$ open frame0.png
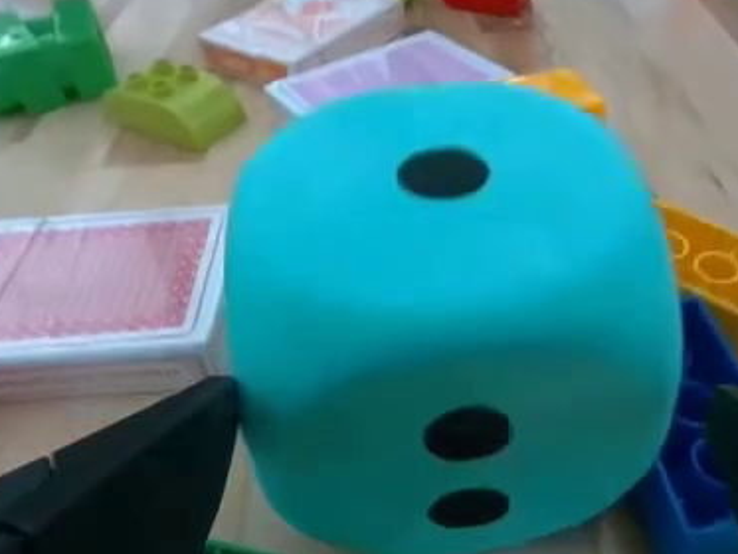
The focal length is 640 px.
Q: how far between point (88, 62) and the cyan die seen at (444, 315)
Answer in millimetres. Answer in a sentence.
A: My estimate is 295 mm.
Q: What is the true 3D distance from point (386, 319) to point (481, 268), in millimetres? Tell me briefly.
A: Looks like 16 mm.
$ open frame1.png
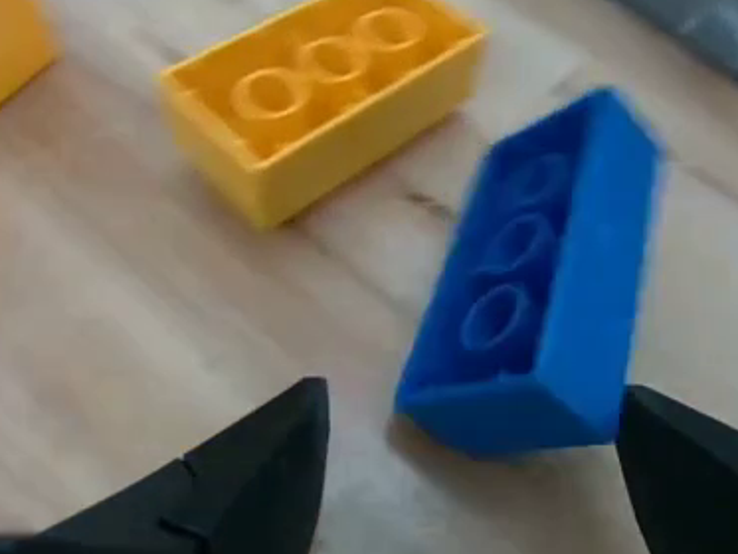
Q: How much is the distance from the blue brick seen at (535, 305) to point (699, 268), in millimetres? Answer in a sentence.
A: It's about 66 mm.
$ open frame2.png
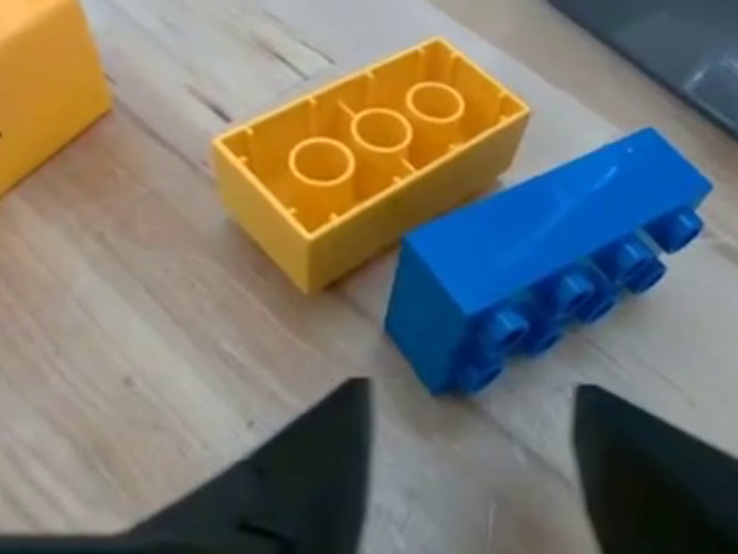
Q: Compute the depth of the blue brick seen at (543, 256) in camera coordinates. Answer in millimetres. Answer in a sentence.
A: I'd say 112 mm.
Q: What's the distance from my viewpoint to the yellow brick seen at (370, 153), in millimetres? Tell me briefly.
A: Looks like 136 mm.
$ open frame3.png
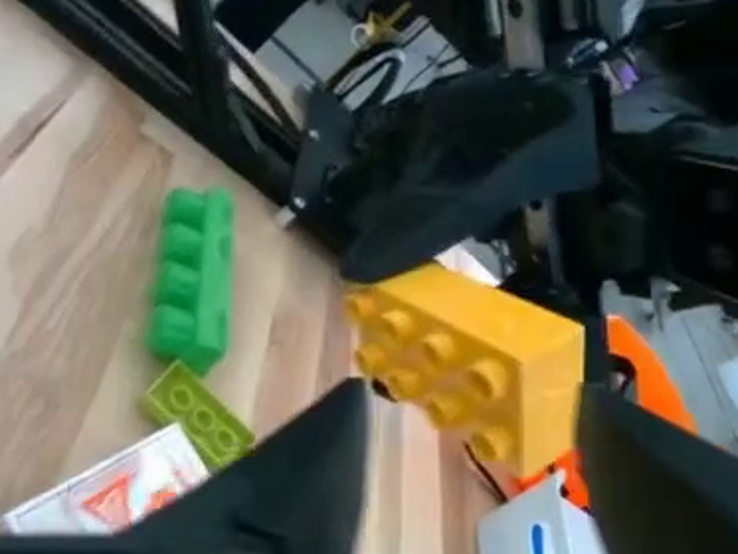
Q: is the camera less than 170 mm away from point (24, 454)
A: no
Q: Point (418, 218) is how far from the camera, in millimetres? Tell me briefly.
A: 173 mm.
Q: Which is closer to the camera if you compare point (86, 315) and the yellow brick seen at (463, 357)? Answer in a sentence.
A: The nearer one is the yellow brick seen at (463, 357).
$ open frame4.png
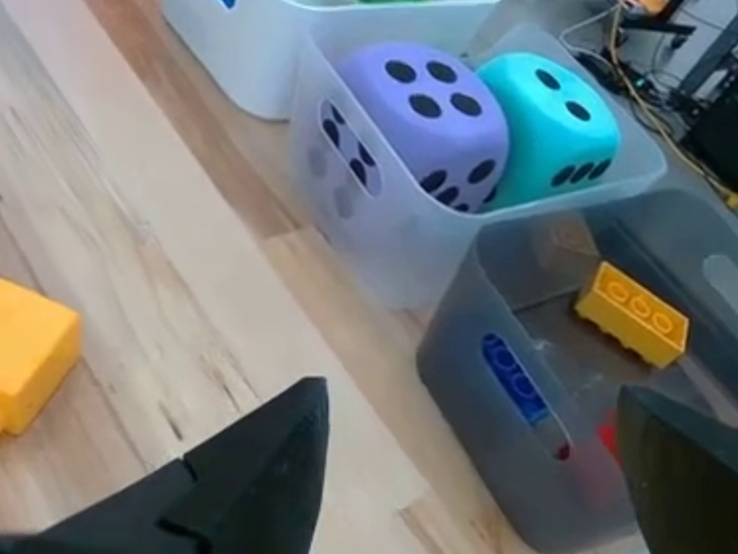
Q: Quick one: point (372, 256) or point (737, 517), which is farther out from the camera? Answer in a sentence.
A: Point (372, 256) is deeper.
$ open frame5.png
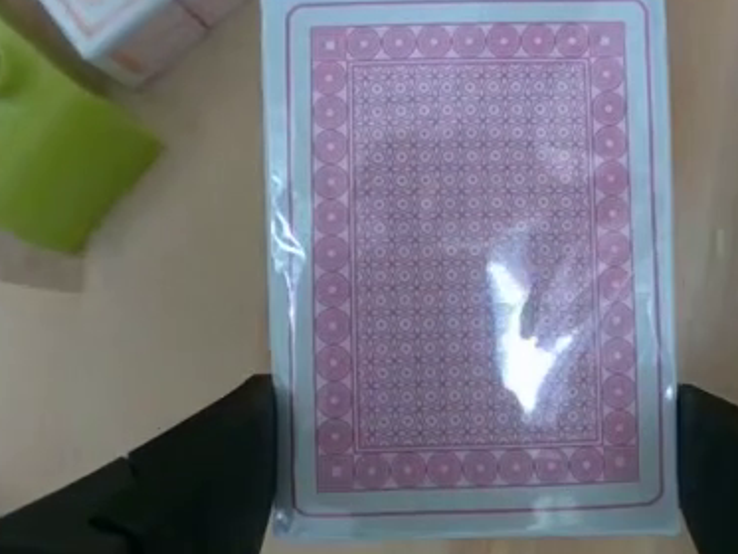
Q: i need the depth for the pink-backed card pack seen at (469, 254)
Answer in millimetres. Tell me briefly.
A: About 100 mm from the camera.
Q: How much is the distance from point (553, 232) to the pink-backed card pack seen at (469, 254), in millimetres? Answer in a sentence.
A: They're about 13 mm apart.
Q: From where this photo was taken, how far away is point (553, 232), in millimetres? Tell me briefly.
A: Estimated at 99 mm.
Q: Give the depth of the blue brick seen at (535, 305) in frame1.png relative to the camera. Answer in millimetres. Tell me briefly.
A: Approximately 98 mm.
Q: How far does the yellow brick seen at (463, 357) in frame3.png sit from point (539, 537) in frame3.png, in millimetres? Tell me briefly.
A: ~360 mm
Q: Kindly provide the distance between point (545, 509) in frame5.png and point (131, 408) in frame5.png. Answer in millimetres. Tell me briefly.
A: Approximately 91 mm.
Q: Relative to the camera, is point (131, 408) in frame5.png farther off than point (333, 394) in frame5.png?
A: yes
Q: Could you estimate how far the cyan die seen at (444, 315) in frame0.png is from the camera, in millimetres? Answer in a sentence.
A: That's 92 mm.
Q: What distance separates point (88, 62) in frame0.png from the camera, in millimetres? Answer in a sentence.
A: The camera is 324 mm from point (88, 62) in frame0.png.
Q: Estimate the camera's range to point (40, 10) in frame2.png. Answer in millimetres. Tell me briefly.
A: 137 mm from the camera.
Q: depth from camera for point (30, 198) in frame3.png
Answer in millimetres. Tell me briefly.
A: 360 mm, roughly.
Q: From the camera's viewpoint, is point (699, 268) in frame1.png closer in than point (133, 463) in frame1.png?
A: no
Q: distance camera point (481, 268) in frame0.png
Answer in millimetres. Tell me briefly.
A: 95 mm or so.
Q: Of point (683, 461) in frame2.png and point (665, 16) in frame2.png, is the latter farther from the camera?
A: yes
